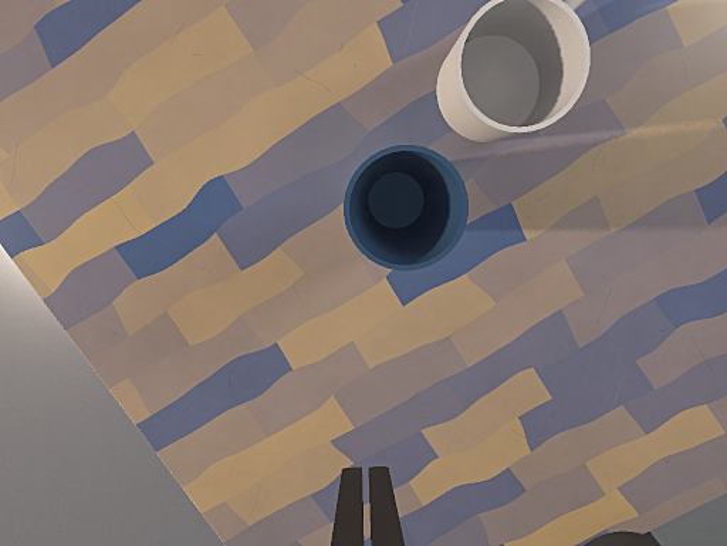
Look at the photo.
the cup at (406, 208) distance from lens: 36 centimetres
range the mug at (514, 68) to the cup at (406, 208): 12 centimetres
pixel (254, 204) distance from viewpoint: 37 centimetres
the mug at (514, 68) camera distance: 35 centimetres
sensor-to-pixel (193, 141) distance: 36 centimetres
